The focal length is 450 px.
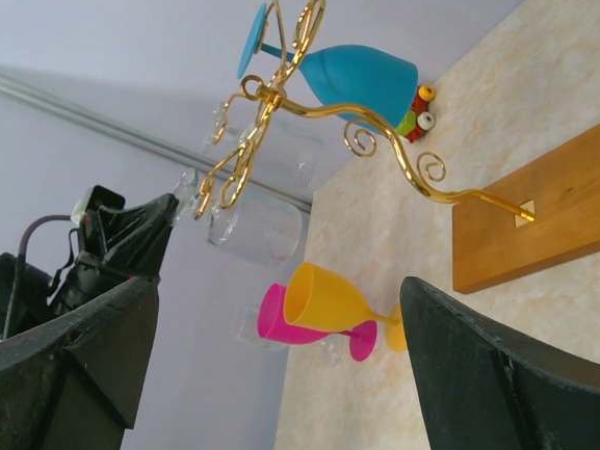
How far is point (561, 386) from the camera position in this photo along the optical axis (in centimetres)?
6.5

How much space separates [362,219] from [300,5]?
15.37 inches

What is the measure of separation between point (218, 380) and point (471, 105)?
70.2 cm

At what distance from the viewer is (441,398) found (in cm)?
11.1

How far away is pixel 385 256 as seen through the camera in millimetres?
742

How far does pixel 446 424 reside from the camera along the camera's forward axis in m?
0.108

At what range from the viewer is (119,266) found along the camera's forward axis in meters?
0.416

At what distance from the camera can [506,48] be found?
0.642 meters

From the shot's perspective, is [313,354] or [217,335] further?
[217,335]

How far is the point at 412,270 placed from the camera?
0.662m

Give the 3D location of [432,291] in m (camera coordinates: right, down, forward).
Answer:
(0.036, 0.018, 0.125)

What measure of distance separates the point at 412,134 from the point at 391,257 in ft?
0.684

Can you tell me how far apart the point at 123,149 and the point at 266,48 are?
27.45 inches

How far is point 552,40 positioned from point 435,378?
59.4cm

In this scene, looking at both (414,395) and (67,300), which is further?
(414,395)

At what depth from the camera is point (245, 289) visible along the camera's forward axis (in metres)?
1.031

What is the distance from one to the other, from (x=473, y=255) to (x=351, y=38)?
1.383 ft

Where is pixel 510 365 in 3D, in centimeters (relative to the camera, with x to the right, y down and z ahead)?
(3.7, 2.5, 8.0)

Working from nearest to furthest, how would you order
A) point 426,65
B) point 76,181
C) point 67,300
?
point 67,300 < point 426,65 < point 76,181

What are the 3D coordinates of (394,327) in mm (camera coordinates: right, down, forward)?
(135, 147, 647)

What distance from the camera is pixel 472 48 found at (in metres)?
0.720

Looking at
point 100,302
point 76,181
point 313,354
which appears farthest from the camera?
point 76,181

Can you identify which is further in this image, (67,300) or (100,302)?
(67,300)
